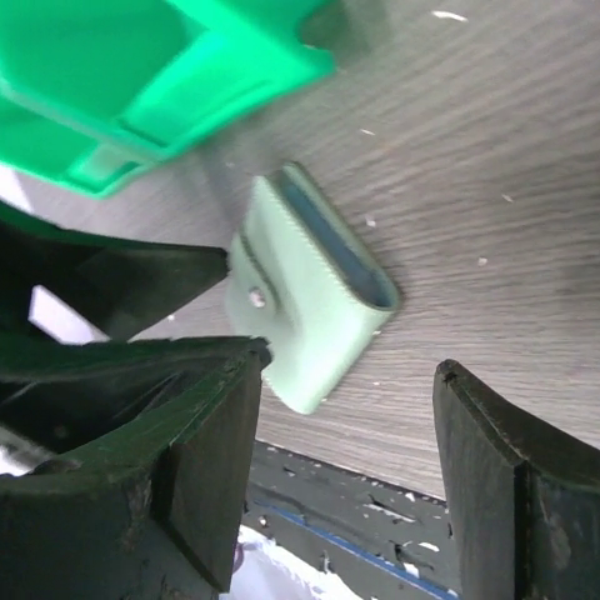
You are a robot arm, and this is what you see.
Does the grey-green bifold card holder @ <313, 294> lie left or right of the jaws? Left
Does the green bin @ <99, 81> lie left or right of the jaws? Left
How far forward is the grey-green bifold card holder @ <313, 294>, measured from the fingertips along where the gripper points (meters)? About 0.061 meters
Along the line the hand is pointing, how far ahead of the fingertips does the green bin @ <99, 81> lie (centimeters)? About 12.1 centimeters
